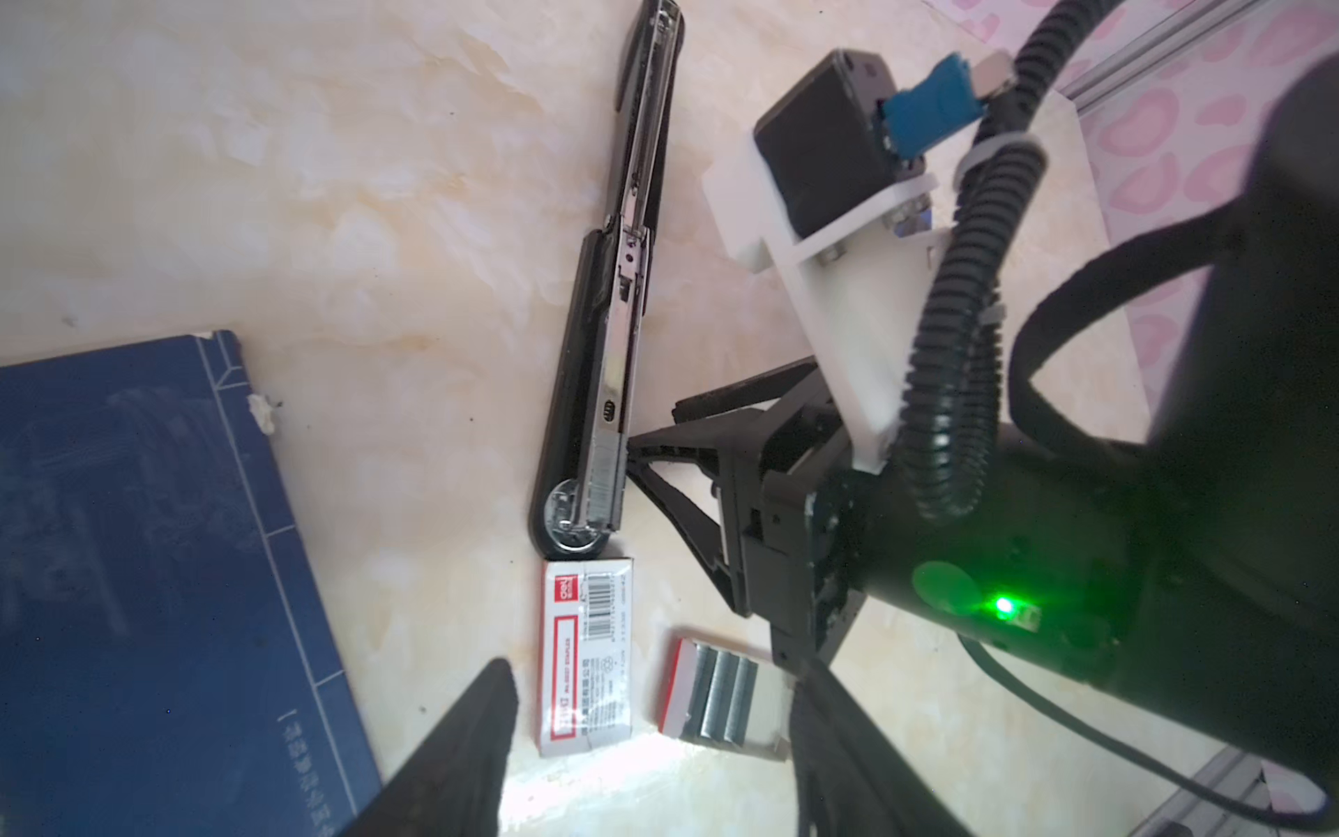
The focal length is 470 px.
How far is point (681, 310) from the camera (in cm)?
26.1
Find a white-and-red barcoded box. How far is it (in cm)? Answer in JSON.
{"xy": [586, 653], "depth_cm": 19.4}
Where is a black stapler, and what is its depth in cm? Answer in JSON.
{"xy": [616, 340], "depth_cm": 20.3}
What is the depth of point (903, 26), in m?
0.44
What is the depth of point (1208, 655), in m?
0.09
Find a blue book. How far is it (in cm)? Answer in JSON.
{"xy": [145, 579], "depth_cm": 14.0}
